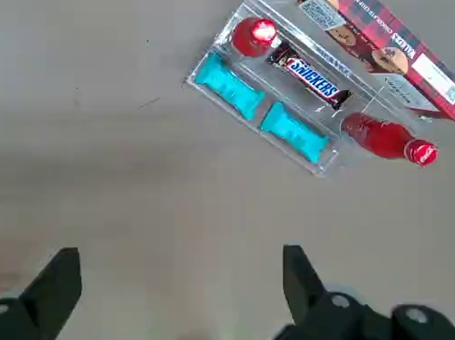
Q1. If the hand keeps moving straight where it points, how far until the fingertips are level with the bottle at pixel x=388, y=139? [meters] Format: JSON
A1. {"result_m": 0.293}

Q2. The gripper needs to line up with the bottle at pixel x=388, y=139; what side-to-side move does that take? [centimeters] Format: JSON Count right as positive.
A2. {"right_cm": 24.6}

